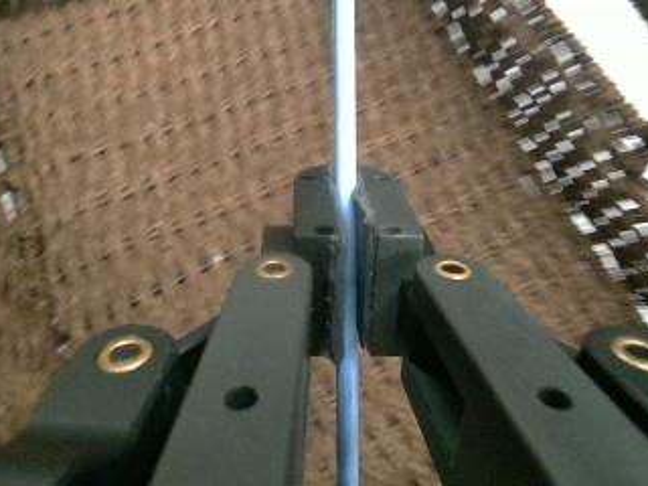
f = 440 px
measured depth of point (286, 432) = 4.8 cm.
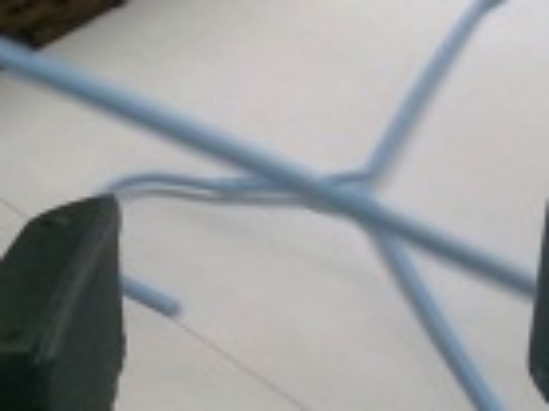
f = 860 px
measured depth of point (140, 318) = 26.4 cm.
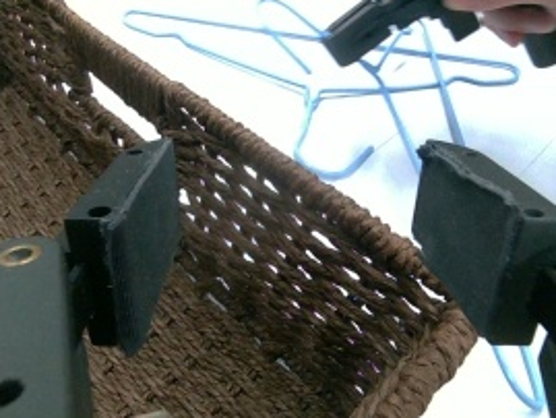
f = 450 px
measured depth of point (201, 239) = 22.4 cm.
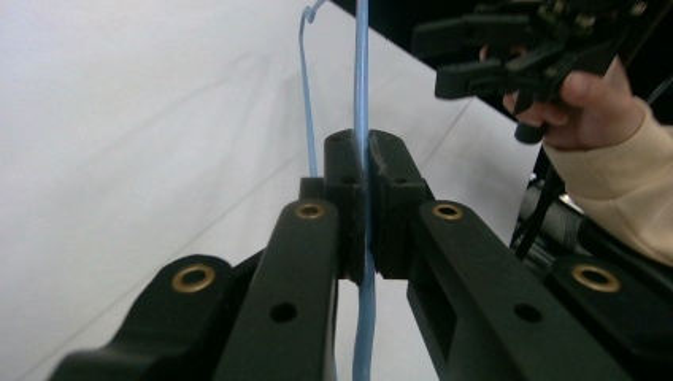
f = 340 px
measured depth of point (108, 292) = 19.1 cm.
